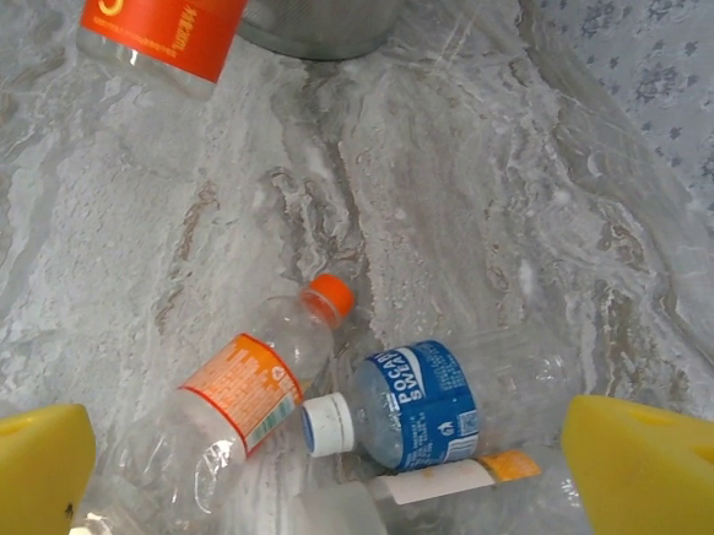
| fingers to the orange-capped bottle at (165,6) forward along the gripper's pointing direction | 0.126 metres |
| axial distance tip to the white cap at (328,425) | 0.115 metres |
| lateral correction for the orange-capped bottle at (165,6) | Left |
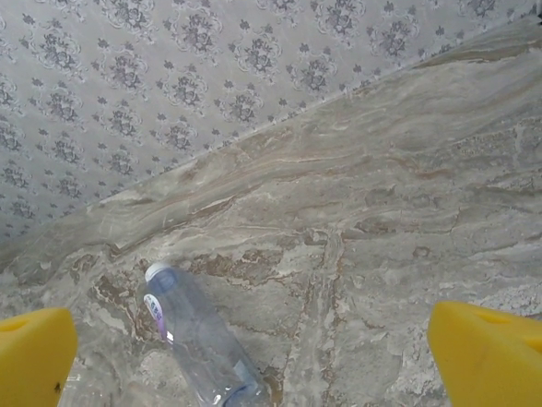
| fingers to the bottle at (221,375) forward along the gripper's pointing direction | 0.159 metres |
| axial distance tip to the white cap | 0.256 metres |
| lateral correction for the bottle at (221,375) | Left |
